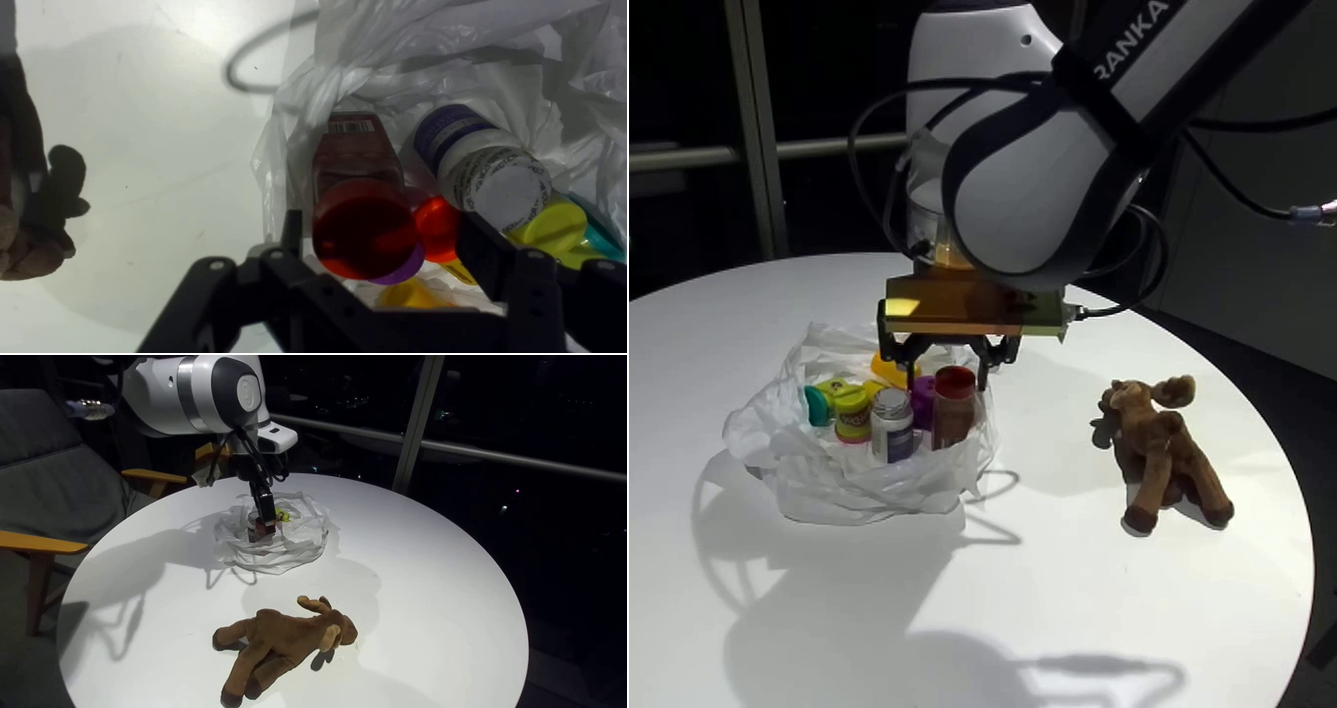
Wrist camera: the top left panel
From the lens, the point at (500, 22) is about 182 mm away.
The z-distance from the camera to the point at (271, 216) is 270 mm.
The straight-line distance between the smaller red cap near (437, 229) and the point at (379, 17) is 138 mm.
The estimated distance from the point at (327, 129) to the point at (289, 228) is 79 mm.
